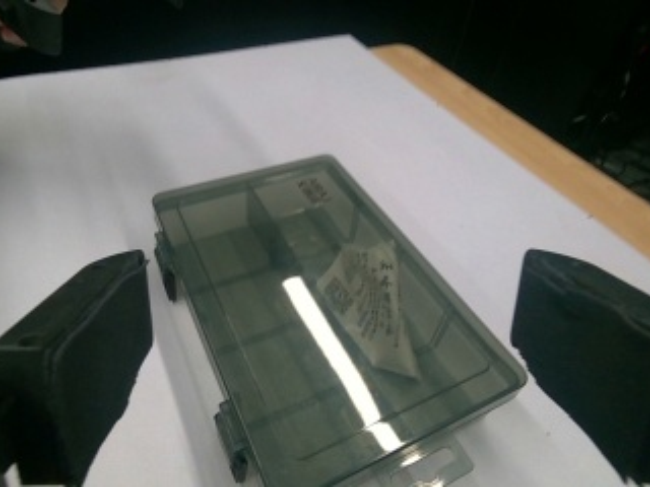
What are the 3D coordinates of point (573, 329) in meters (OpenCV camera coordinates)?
(0.044, 0.015, 0.081)

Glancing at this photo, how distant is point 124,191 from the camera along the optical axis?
34.3 centimetres

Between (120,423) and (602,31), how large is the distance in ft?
5.16

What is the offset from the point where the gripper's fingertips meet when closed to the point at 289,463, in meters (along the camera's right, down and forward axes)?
(-0.014, 0.081, 0.061)

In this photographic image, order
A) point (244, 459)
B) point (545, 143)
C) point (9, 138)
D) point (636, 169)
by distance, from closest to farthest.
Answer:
point (244, 459) → point (9, 138) → point (545, 143) → point (636, 169)

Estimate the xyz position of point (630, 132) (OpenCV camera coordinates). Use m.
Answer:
(1.173, -0.427, 1.784)

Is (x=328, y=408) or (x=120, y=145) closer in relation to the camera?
(x=328, y=408)

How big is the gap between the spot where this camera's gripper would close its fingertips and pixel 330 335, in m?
0.17

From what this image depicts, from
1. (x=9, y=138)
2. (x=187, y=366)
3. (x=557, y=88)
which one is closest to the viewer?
(x=187, y=366)

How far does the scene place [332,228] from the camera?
33.7cm

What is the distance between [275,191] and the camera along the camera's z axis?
1.049ft

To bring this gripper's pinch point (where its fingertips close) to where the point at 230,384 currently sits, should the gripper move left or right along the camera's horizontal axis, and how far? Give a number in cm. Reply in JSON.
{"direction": "left", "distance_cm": 4.2}

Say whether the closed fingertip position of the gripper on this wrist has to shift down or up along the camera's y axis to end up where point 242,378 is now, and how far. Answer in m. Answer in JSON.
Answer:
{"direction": "down", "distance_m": 0.054}

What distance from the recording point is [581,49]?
53.74 inches

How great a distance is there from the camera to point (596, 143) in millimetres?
1734

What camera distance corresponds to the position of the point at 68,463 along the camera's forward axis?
59 mm

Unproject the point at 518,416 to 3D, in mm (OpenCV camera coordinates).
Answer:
(106, 96, 251)

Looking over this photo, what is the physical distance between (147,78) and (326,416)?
41.6cm

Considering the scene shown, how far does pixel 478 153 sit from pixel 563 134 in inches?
51.17

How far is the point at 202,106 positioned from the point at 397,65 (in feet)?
0.96

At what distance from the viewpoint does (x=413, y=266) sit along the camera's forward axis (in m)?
0.27

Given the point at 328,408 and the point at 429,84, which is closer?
the point at 328,408

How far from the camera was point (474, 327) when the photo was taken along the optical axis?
0.773 feet

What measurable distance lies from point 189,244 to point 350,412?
0.423ft

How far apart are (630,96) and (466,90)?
1.50 m

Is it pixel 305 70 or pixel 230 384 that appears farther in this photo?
pixel 305 70

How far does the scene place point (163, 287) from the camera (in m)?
0.28
